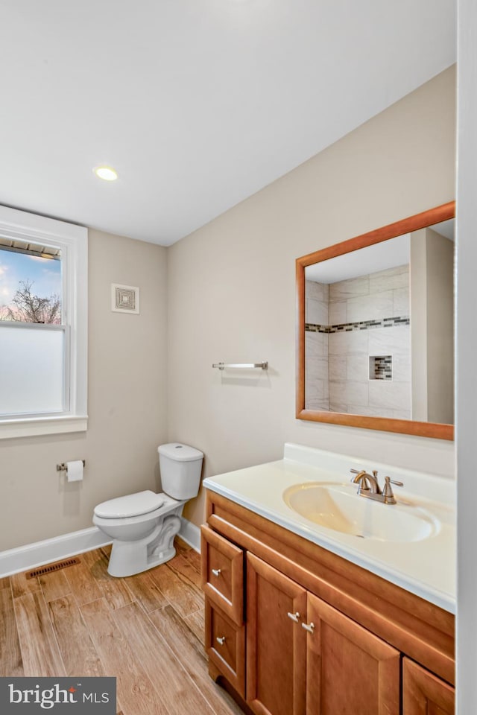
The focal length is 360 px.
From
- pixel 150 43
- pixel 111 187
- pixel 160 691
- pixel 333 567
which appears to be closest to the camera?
pixel 333 567

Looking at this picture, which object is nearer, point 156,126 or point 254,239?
point 156,126

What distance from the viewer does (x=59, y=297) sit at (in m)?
2.62

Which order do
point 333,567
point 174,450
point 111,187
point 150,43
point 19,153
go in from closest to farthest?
1. point 333,567
2. point 150,43
3. point 19,153
4. point 111,187
5. point 174,450

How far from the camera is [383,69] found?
1.28m

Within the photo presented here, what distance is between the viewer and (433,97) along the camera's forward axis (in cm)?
130

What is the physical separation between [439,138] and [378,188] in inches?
10.2

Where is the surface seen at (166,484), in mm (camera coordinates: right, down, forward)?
(-530, 937, 2633)

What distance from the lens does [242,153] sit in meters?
1.77

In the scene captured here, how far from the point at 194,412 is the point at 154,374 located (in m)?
0.56

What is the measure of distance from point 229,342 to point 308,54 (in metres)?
1.48

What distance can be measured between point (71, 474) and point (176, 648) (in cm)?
131

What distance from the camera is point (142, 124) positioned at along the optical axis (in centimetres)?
157

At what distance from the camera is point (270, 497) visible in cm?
131

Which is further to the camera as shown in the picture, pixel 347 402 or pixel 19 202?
pixel 19 202

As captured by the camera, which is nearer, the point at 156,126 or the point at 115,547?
the point at 156,126

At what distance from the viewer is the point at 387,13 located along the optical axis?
109cm

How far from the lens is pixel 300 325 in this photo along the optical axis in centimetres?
179

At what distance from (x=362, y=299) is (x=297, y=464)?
836 mm

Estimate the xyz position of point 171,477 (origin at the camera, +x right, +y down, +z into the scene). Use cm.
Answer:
(-48, 86, 257)

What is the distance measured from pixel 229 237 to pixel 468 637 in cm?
230

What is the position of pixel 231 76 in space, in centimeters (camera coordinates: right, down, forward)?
(-3, -104, 132)

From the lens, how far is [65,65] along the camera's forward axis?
128 cm
